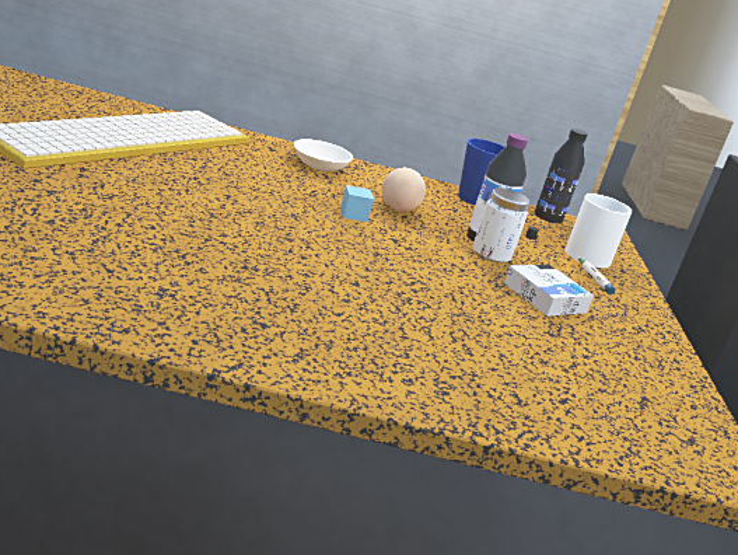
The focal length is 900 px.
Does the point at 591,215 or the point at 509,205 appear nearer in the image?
the point at 509,205

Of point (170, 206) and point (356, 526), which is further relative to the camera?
point (356, 526)

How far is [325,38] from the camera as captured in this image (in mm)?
1885

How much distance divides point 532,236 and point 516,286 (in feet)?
0.78

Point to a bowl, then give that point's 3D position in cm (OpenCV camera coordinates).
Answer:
(322, 152), at (-8.1, -21.9, 157.5)

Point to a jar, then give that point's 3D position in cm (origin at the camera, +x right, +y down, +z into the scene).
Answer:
(502,226), at (19.4, -7.4, 131.7)

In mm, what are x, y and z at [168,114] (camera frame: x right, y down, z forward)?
(-341, -278, 1536)

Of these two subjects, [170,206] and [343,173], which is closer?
[170,206]

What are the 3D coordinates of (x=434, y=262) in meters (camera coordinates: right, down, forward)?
(0.094, -0.021, 1.287)

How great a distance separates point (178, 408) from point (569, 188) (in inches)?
41.24

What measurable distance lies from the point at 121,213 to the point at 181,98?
0.85 metres

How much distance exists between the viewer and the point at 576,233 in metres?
1.44

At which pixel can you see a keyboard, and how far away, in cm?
(105, 138), 135.3 cm

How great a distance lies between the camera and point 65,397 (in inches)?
79.33

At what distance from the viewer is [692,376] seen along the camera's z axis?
1.16 meters

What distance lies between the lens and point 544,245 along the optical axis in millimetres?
1469

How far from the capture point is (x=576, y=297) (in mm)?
1232

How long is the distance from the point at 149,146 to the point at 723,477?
92.1 centimetres

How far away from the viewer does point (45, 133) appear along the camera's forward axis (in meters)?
1.31

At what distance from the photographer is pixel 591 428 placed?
3.214 ft

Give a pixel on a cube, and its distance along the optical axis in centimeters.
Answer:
[356,203], 134.7 centimeters
